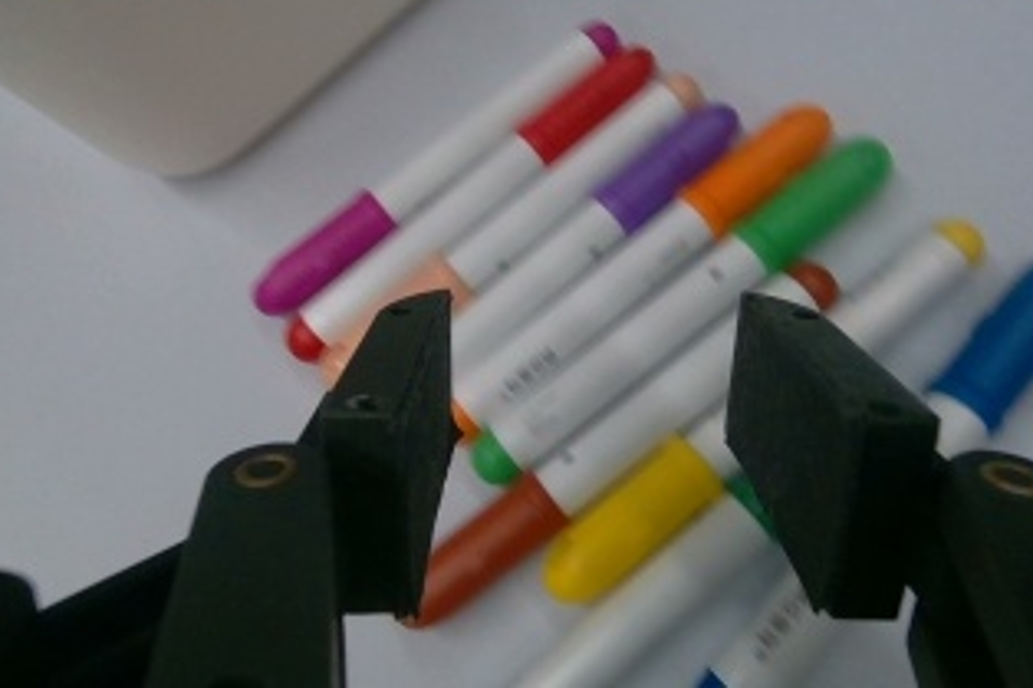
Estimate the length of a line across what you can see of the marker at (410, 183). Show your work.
Physical size ≈ 13.6 cm
Edges: (257, 306), (610, 26)
Size in the image = √((610 − 257)² + (306 − 26)²) = 451 px
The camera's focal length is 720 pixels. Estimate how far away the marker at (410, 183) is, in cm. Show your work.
Distance from the camera = focal length × physical size ÷ size in the image = 720 × 13.6 ÷ 451 = 21.7 cm
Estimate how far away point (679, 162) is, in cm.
19.8
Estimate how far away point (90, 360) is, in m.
0.230
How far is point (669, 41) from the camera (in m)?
0.228
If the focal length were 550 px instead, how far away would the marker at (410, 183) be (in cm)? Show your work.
Distance from the camera = focal length × physical size ÷ size in the image = 550 × 13.6 ÷ 451 = 16.6 cm
